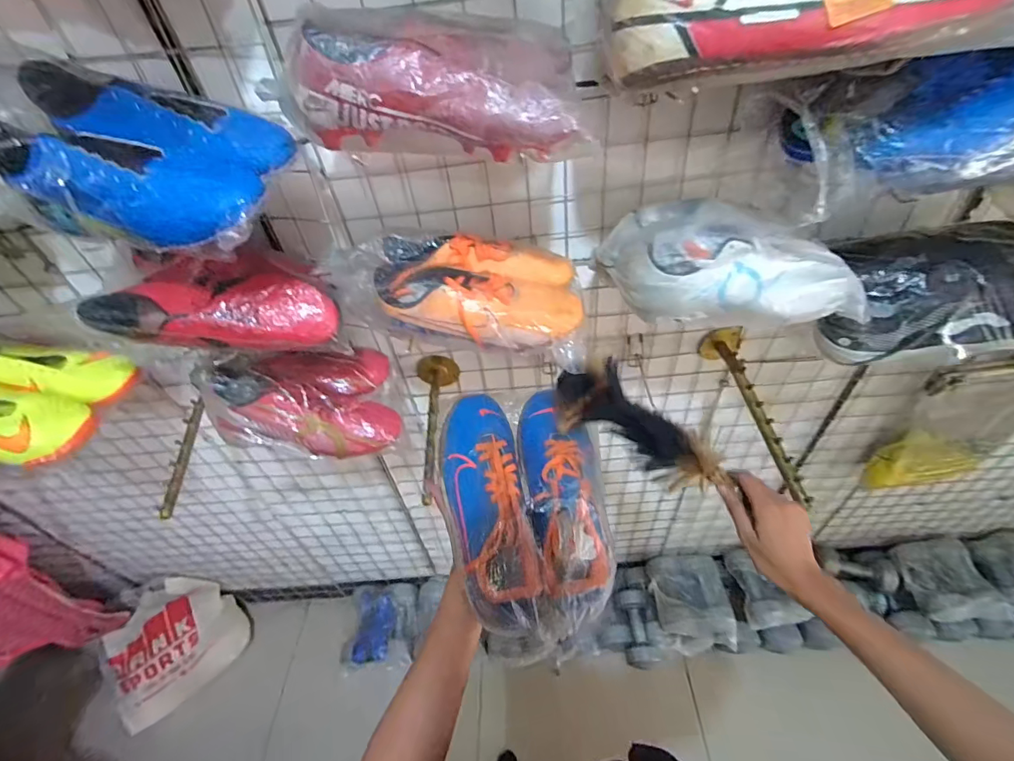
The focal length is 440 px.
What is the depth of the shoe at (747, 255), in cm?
49.4
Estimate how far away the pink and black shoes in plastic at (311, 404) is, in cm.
63.9
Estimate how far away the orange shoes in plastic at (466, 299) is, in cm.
52.2
